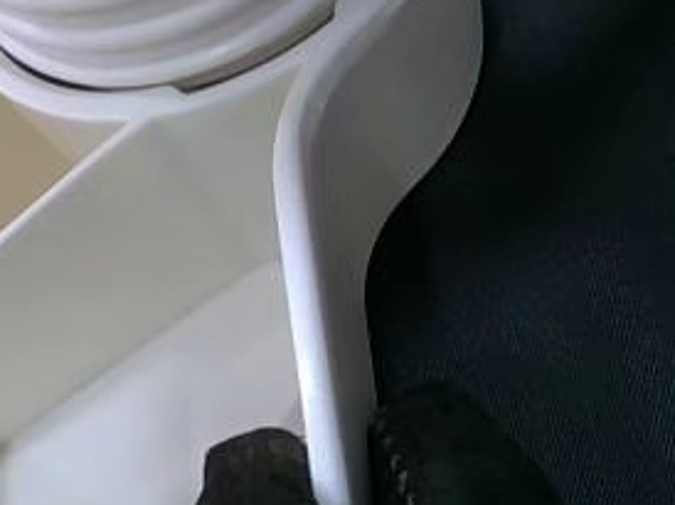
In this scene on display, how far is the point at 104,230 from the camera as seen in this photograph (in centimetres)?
12.1

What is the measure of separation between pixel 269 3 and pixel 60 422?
0.238 ft

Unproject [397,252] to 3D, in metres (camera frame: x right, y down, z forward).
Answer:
(0.007, 0.000, 0.128)

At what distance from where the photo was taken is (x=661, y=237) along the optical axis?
11.7 centimetres

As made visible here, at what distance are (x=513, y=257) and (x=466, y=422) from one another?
1.75 inches

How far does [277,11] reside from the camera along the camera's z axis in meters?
0.103

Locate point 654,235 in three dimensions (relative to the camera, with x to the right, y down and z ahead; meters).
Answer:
(0.036, -0.002, 0.118)

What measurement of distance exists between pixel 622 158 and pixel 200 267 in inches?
2.12

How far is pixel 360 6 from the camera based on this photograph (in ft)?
0.342

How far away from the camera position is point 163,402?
137 millimetres

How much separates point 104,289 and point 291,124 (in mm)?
43

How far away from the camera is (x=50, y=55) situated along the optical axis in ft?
0.365

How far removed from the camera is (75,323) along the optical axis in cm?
13.2

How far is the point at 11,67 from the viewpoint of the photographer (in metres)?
0.119

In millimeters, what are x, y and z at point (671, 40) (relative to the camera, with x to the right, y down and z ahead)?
(40, -25, 128)

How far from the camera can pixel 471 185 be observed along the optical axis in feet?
0.418

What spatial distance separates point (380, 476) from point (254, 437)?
0.45 inches

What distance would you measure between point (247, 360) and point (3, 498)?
4.5cm
